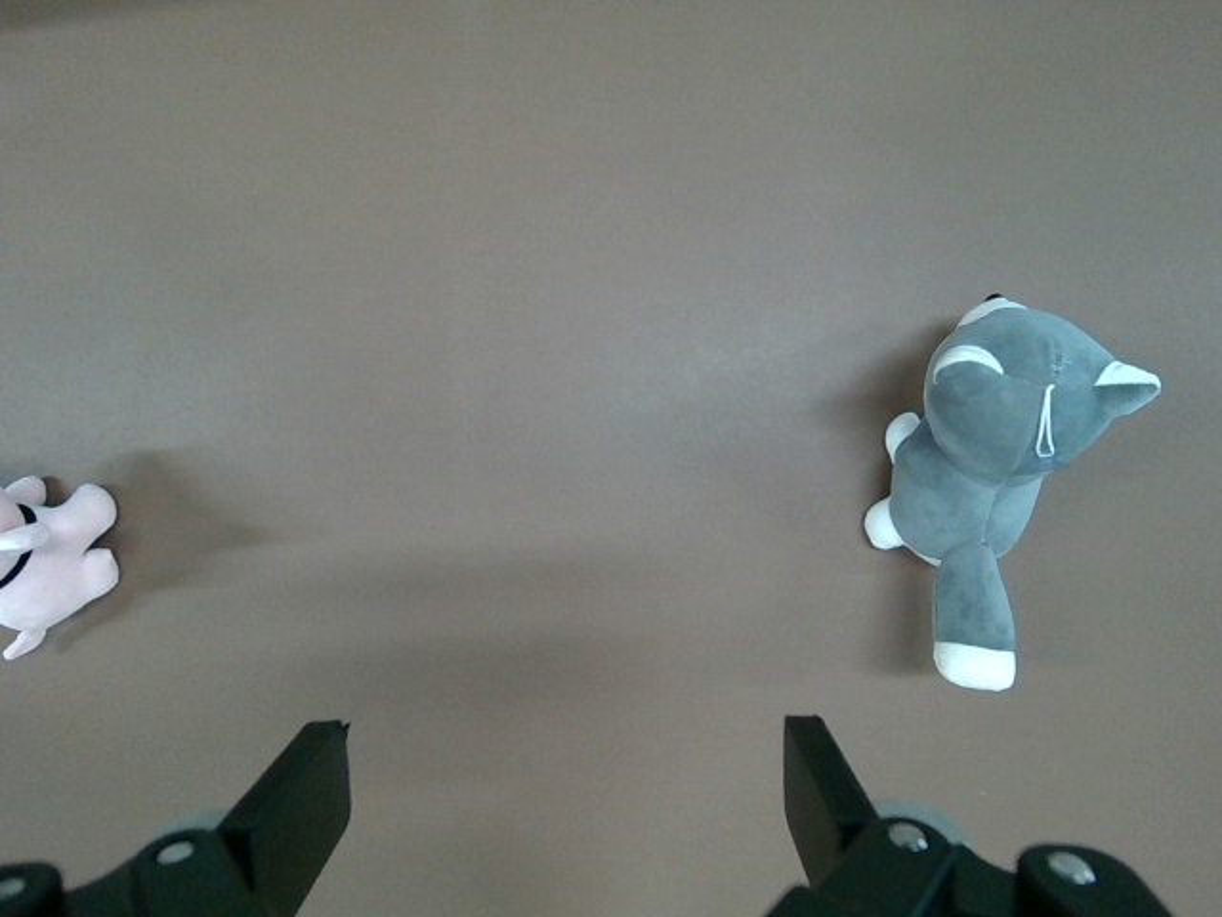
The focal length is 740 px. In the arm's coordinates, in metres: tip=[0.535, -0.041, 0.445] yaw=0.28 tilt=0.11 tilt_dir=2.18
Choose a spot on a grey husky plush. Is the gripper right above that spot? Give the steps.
Grey husky plush: at (999, 467)
Going straight down, the gripper lands at: (618, 528)
Offset right in the picture ≈ 0.257 m
Offset up in the picture ≈ 0.050 m
Picture right, in the arm's axes = (cos(yaw), sin(yaw)) = (cos(0.28), sin(0.28)) = (0.961, 0.276)
Picture up, in the arm's axes = (-sin(yaw), cos(yaw)) = (-0.276, 0.961)
Move = offset right × picture right + offset up × picture up = 0.257 × (0.961, 0.276) + 0.050 × (-0.276, 0.961) = (0.233, 0.119) m
Target = tip + move = (0.535, -0.041) + (0.233, 0.119) = (0.768, 0.078) m
Length of the move = √(0.233² + 0.119²) = 0.262 m
Lined up (within 0.02 m)? 0.262 ≥ 0.02, so no
